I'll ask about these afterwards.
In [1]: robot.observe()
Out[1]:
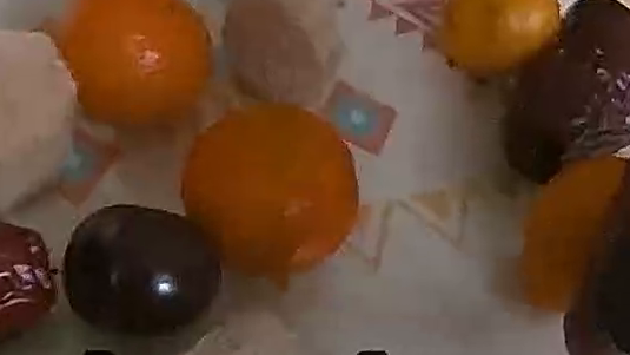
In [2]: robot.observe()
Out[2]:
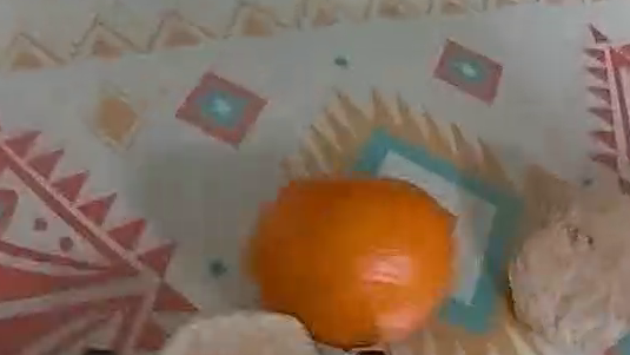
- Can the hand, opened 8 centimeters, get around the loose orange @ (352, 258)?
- yes
